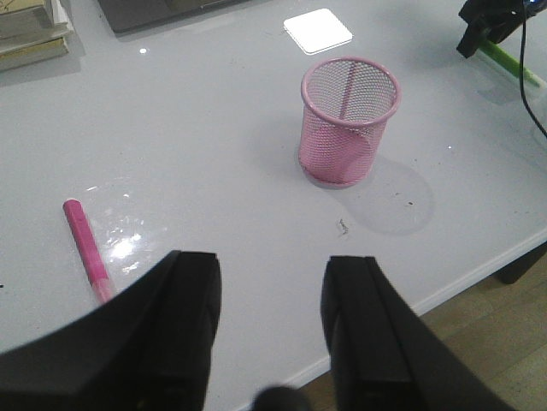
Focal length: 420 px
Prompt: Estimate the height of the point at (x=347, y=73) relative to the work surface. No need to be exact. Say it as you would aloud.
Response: nine centimetres

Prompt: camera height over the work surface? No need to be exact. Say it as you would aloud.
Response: thirty-six centimetres

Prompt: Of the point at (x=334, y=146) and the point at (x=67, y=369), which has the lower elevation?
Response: the point at (x=334, y=146)

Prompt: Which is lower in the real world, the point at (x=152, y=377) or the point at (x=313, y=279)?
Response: the point at (x=313, y=279)

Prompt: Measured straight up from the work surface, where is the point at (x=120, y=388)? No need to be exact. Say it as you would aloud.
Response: twenty-eight centimetres

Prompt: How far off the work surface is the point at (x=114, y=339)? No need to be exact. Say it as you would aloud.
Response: twenty-eight centimetres

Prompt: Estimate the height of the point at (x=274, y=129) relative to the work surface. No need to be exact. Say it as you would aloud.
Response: zero centimetres

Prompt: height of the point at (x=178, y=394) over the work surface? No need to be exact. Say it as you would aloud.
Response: twenty-eight centimetres

